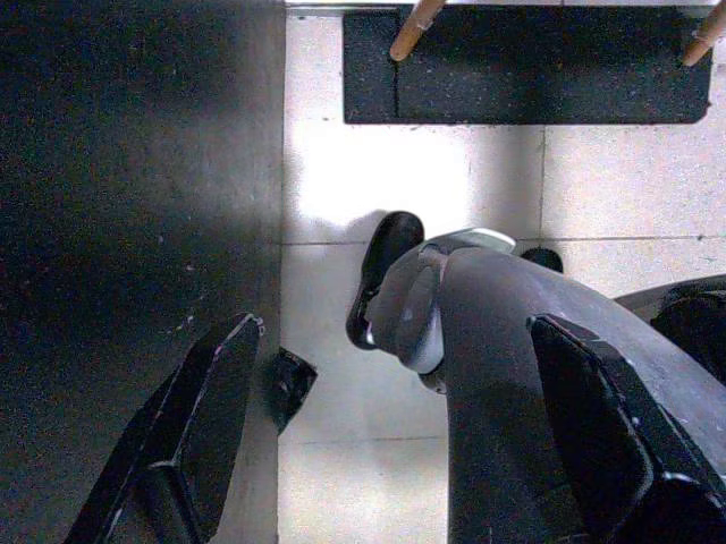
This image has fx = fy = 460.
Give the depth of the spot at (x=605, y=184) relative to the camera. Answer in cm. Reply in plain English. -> About 67 centimeters.
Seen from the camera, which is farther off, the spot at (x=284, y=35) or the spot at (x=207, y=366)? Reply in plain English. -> The spot at (x=284, y=35) is the farther one.
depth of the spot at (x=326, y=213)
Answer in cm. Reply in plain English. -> Roughly 65 centimeters from the viewpoint.
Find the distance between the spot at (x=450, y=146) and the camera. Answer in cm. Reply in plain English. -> Maybe 64 centimeters.
